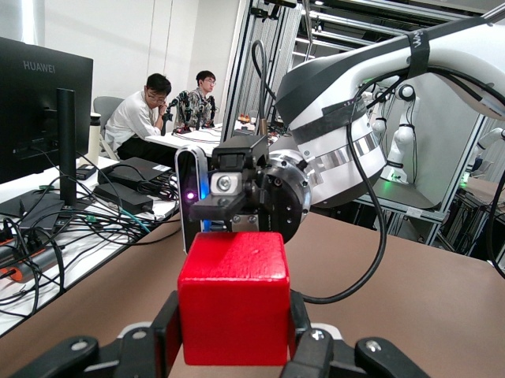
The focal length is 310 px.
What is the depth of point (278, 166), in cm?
30.9
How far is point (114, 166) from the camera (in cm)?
115.1
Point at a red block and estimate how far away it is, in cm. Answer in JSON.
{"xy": [233, 277], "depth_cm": 13.3}
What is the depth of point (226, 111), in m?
1.286
